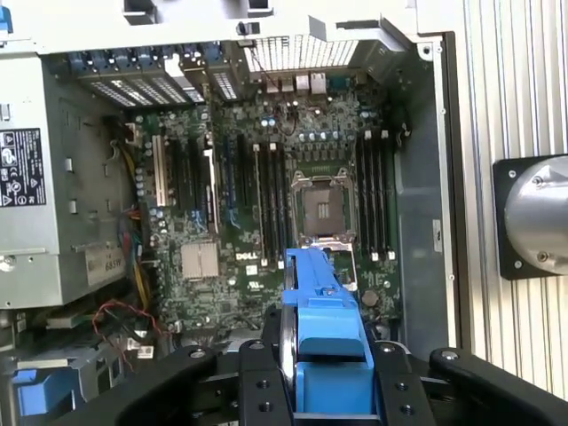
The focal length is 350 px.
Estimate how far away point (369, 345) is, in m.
0.111
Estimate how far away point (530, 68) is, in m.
0.458
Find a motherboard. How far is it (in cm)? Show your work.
Pixel: (251, 179)
Edge pixels: (140, 209), (395, 198)
Apparent size = √((395 − 140)² + (209 − 198)²) = 255 px
True size ≈ 32.0 cm
Distance from the camera = focal length × true size ÷ apparent size = 350 × 32.0 ÷ 255 = 43.9 cm
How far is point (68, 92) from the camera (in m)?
0.323
